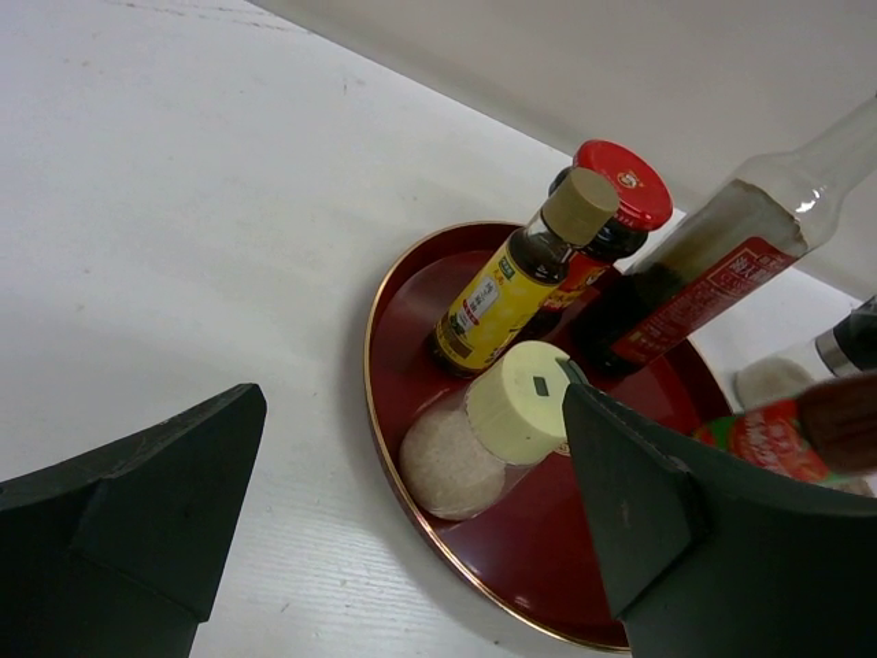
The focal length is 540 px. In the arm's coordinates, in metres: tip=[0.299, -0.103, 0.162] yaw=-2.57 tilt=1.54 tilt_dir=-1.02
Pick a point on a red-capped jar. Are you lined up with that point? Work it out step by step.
Red-capped jar: pixel (647, 204)
Spot straight below the gripper: (286, 541)
Error right in the picture ≈ 0.142 m
Error up in the picture ≈ 0.160 m
Picture right, in the arm's axes = (cos(yaw), sin(yaw)) = (cos(-2.57), sin(-2.57)) = (-0.841, -0.541)
Picture up, in the arm's axes = (-sin(yaw), cos(yaw)) = (0.541, -0.841)
Move = error right * picture right + error up * picture up = 0.142 * (-0.841, -0.541) + 0.160 * (0.541, -0.841) = (-0.033, -0.211) m
New position = tip + move = (0.299, -0.103) + (-0.033, -0.211) = (0.266, -0.314) m
Length of the move = sqrt((-0.033)^2 + (-0.211)^2) = 0.214 m
Lined up (within 0.02 m)? 0.214 >= 0.02, so no
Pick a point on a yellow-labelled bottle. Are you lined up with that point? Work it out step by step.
Yellow-labelled bottle: pixel (525, 270)
Spot straight below the gripper: (286, 541)
Error right in the picture ≈ 0.078 m
Error up in the picture ≈ 0.114 m
Picture right, in the arm's axes = (cos(yaw), sin(yaw)) = (cos(-2.57), sin(-2.57)) = (-0.841, -0.541)
Picture up, in the arm's axes = (-sin(yaw), cos(yaw)) = (0.541, -0.841)
Move = error right * picture right + error up * picture up = 0.078 * (-0.841, -0.541) + 0.114 * (0.541, -0.841) = (-0.004, -0.138) m
New position = tip + move = (0.299, -0.103) + (-0.004, -0.138) = (0.295, -0.241) m
Length of the move = sqrt((-0.004)^2 + (-0.138)^2) = 0.138 m
Lined up (within 0.02 m)? 0.138 >= 0.02, so no
